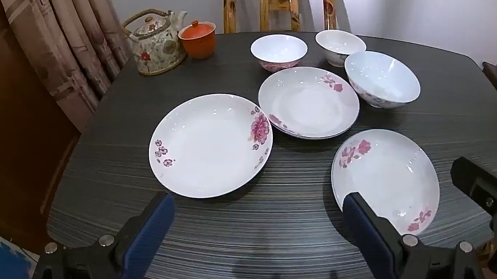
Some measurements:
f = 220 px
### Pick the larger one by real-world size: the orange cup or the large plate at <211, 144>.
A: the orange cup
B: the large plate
B

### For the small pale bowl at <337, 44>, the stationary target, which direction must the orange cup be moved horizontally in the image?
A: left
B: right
B

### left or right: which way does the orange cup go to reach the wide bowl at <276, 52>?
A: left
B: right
B

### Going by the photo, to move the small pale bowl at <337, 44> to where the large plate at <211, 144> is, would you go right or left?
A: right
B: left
B

